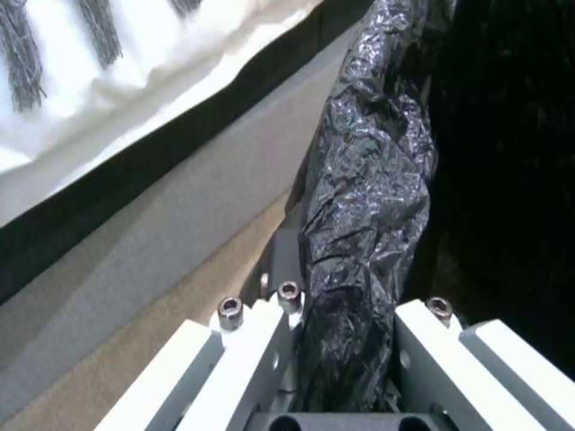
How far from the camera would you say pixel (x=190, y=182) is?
43.4 cm
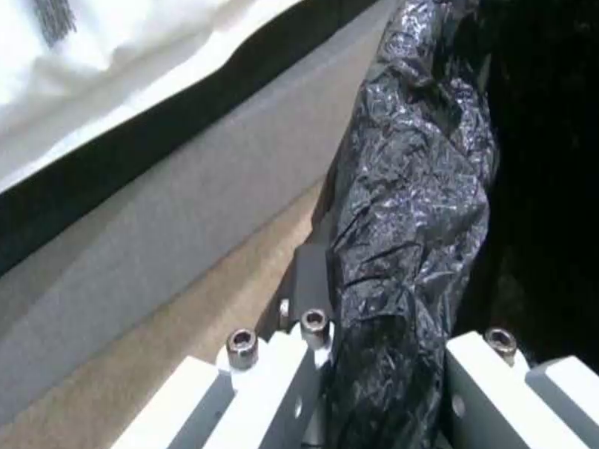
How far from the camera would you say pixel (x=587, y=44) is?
15.7 cm
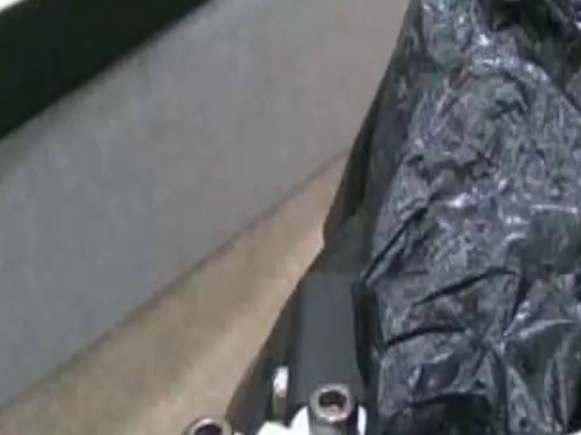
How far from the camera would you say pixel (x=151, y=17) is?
38.5 cm
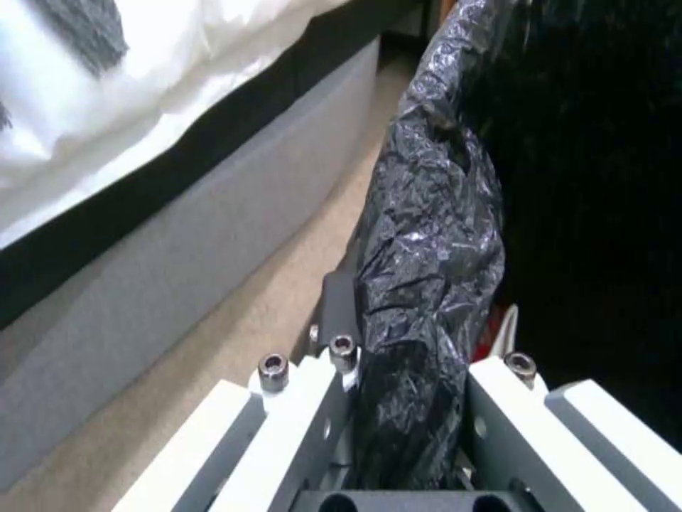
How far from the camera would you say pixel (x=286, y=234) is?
67.2 cm
